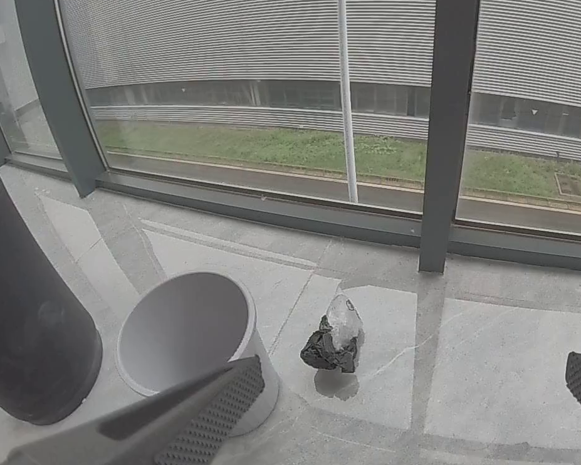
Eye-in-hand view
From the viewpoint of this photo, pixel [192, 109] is 39.5 inches away.
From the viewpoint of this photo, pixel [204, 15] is 30.8 inches away.
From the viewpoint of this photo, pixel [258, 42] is 29.8 inches away.
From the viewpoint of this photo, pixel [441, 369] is 22.4 inches away.
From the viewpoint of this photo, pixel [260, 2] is 27.2 inches away.
